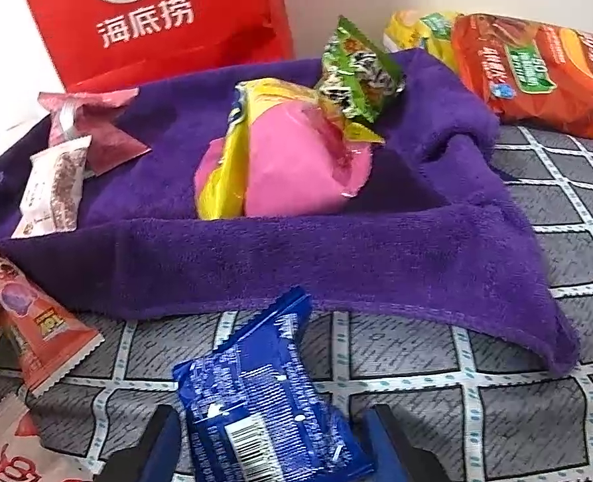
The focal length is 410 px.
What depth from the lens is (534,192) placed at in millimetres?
192

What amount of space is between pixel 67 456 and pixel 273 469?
0.08m

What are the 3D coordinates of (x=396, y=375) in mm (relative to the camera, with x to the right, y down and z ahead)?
(33, 43, 124)

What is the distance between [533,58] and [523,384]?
9.52 inches

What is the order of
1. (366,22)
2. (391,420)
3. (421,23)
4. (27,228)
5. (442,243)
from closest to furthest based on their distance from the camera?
(391,420) → (442,243) → (27,228) → (421,23) → (366,22)

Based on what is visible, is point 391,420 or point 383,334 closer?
point 391,420

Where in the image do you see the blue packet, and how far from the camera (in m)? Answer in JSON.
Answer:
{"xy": [264, 421], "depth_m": 0.104}

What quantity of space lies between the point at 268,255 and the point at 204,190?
50mm

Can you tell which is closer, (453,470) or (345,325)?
(453,470)

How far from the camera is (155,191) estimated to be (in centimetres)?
23.2

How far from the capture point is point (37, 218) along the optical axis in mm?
220

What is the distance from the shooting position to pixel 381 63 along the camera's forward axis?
0.24 m

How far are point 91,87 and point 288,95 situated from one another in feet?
0.99

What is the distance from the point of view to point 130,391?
0.13m

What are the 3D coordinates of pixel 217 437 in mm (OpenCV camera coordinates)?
(-22, 56, 105)

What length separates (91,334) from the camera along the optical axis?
155mm

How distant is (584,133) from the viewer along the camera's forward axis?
239 mm

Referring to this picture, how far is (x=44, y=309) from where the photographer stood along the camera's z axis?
0.15 meters
